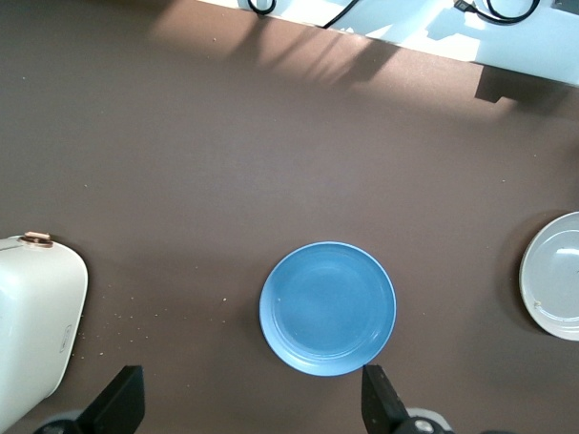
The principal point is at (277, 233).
Give the toaster's location relative to the fingertip point as (x, y, z) in inches; axes follow the camera with x right, y down, z forward.
-10.2, -0.4, 9.2
